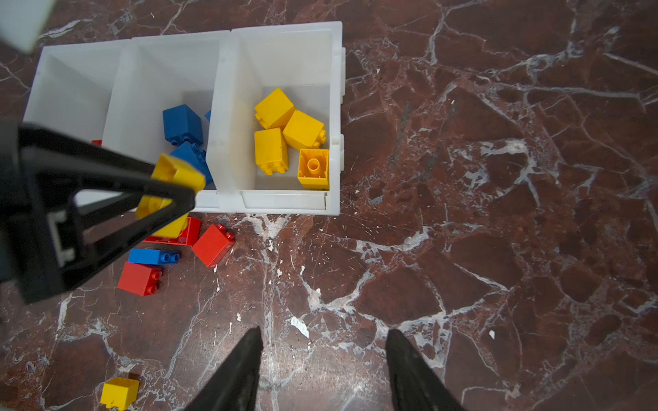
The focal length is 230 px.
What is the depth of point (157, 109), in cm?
29.4
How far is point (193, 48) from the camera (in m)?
0.26
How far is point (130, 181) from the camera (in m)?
0.13
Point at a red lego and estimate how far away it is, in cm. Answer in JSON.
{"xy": [216, 241], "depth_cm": 27.8}
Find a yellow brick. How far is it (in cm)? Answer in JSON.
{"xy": [120, 388], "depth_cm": 26.1}
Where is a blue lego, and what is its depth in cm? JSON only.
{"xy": [181, 120], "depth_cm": 29.0}
